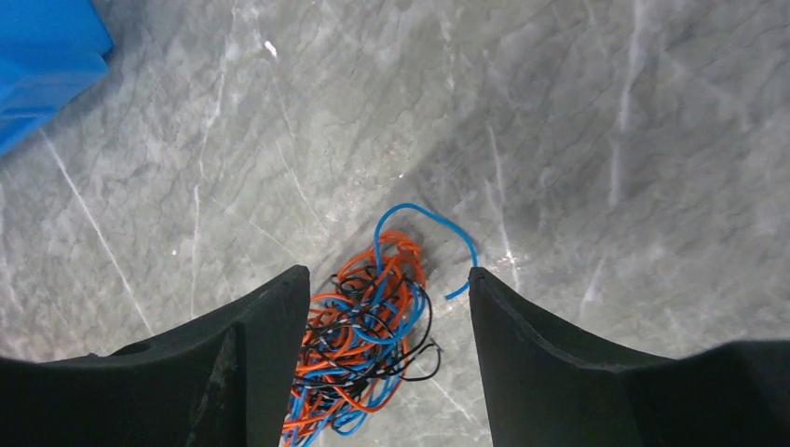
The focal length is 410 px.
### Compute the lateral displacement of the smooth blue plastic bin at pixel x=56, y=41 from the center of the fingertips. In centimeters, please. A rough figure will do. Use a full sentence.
The lateral move that lines the hand up with the smooth blue plastic bin at pixel x=56, y=41 is 13 cm left.

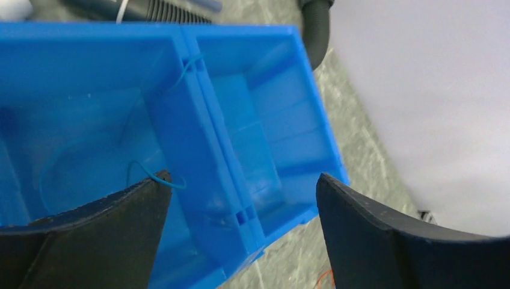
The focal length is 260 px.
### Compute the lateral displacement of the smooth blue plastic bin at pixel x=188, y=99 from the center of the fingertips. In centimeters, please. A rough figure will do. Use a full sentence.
The lateral move that lines the hand up with the smooth blue plastic bin at pixel x=188, y=99 is 5 cm left.

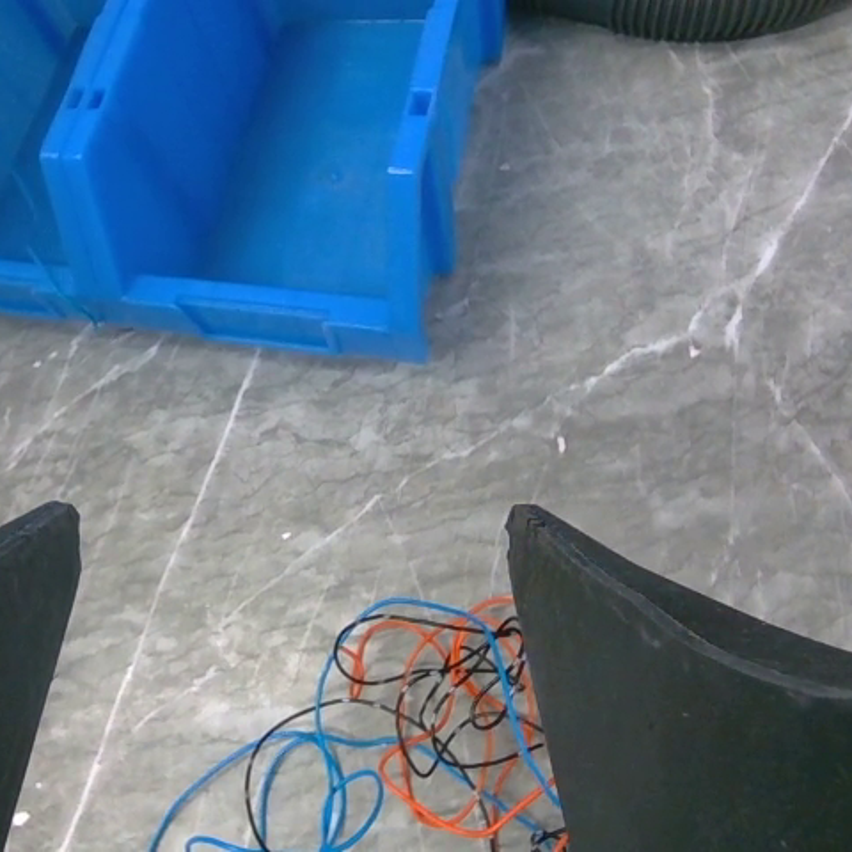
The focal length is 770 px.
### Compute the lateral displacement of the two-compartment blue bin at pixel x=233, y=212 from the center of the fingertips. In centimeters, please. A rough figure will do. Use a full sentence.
The lateral move that lines the hand up with the two-compartment blue bin at pixel x=233, y=212 is 4 cm left.

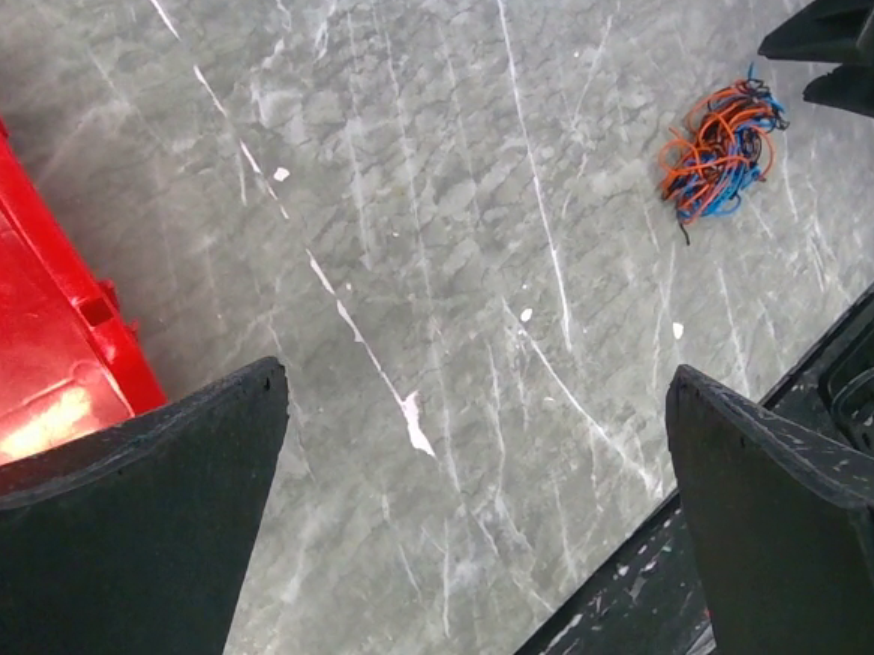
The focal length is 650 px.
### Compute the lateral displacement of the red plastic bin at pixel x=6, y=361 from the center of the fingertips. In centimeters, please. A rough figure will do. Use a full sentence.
The lateral move that lines the hand up with the red plastic bin at pixel x=6, y=361 is 18 cm left.

